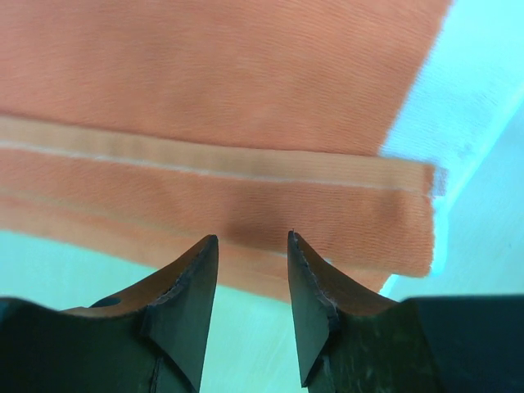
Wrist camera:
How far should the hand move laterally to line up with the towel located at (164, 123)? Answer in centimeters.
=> Left: 4.4 centimeters.
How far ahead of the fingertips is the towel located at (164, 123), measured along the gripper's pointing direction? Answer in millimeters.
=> 51 millimeters.
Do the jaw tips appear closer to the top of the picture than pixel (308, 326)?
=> Yes.
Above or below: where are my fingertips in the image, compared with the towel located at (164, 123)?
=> Below.
